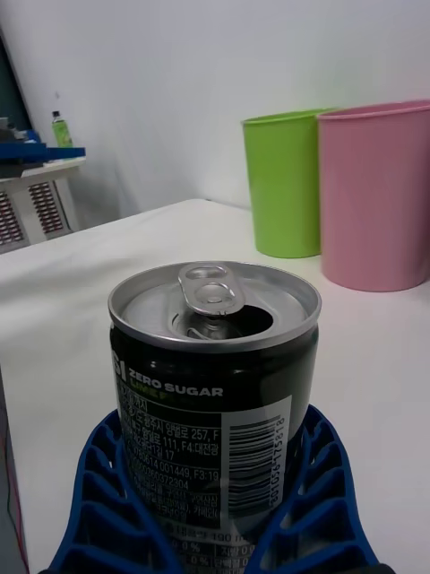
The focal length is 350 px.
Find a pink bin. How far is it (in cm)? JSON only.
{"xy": [375, 178], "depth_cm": 40.4}
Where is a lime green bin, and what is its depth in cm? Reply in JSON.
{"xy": [282, 160], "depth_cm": 52.7}
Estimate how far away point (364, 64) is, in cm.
52.3
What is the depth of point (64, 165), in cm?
159.0
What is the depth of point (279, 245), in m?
0.602
